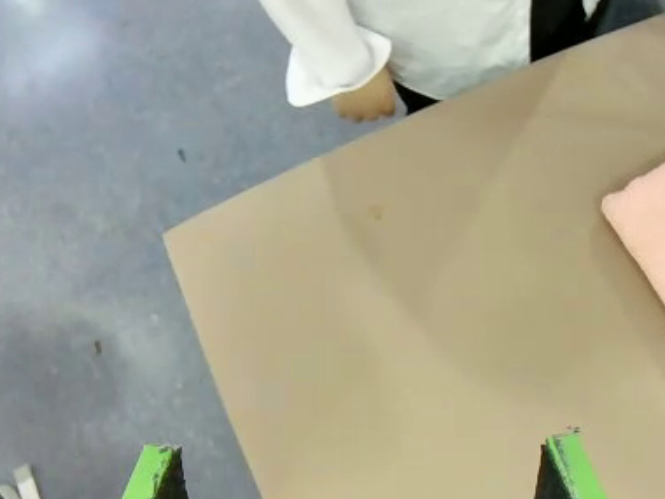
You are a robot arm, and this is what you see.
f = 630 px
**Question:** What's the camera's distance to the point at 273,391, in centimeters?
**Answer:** roughly 71.4 centimeters

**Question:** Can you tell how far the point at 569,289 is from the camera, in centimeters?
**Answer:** roughly 69.8 centimeters

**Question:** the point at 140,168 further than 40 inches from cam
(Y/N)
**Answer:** Y

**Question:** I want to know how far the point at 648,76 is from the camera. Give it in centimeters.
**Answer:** roughly 76.9 centimeters

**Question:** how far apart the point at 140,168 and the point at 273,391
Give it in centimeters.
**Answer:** roughly 135.7 centimeters

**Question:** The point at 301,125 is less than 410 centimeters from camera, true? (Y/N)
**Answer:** Y

